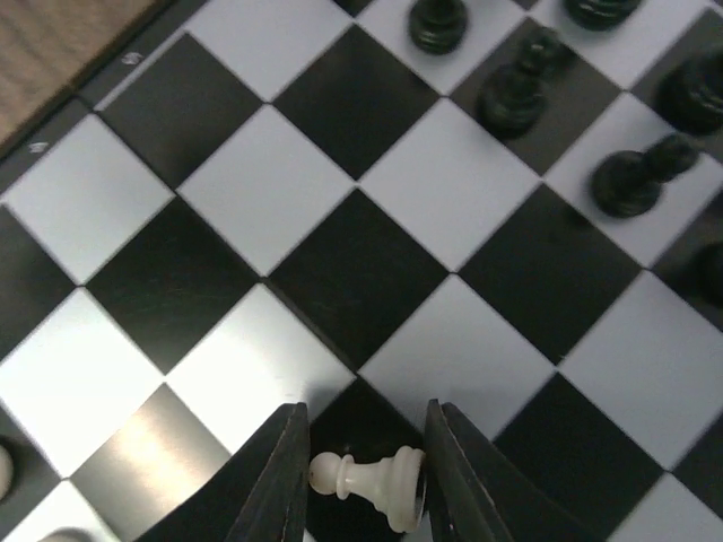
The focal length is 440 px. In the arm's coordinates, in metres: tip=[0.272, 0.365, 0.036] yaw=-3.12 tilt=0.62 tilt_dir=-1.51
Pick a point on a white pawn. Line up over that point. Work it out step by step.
White pawn: pixel (388, 482)
Where the gripper would land: (367, 426)
Gap right in the image: about 0.005 m
Gap up in the image: about -0.009 m
Image right, in the arm's axes = (cos(yaw), sin(yaw)) = (cos(-3.12), sin(-3.12)) = (-1.000, -0.022)
Image up, in the arm's axes = (-sin(yaw), cos(yaw)) = (0.022, -1.000)
Move = gap right * image right + gap up * image up = 0.005 * (-1.000, -0.022) + (-0.009) * (0.022, -1.000) = (-0.005, 0.009) m
Target = tip + move = (0.272, 0.365) + (-0.005, 0.009) = (0.267, 0.374) m
Distance to move = sqrt((-0.005)^2 + 0.009^2) = 0.010 m
Lined up before moving (within 0.02 m)? 0.010 < 0.02, so yes
